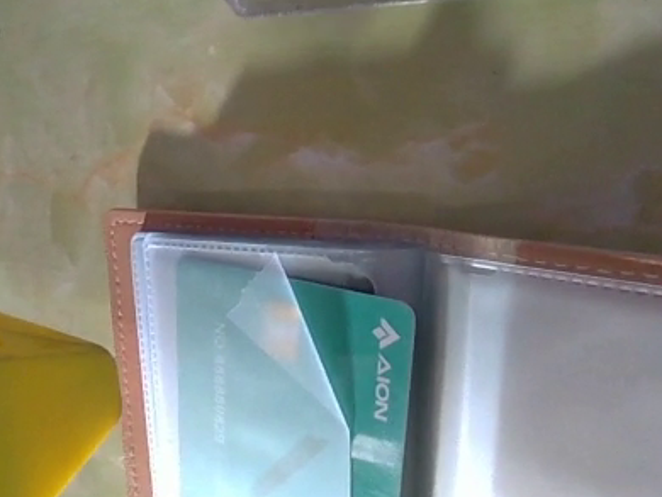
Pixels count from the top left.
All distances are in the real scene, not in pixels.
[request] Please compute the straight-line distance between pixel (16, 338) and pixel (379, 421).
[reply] 2.6in
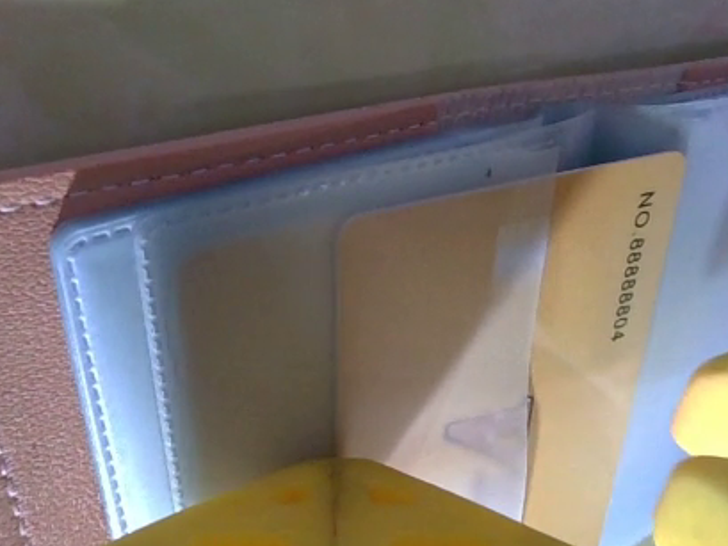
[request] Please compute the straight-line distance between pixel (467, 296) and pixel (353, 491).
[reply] 1.1in
